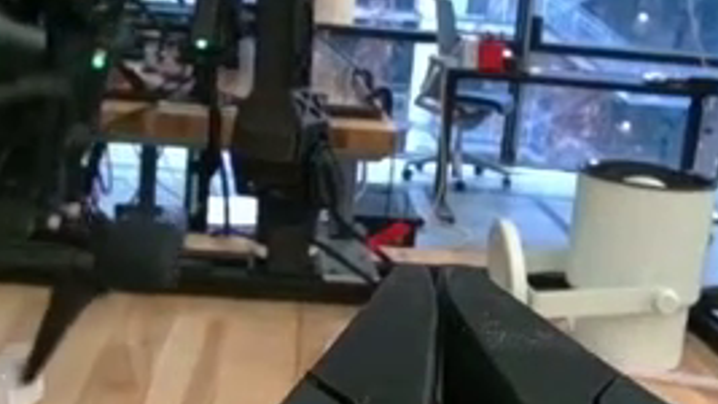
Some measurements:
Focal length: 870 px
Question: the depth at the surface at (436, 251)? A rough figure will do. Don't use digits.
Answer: ninety-three centimetres

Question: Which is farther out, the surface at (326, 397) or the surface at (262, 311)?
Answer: the surface at (262, 311)

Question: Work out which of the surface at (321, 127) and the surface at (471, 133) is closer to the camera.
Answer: the surface at (321, 127)

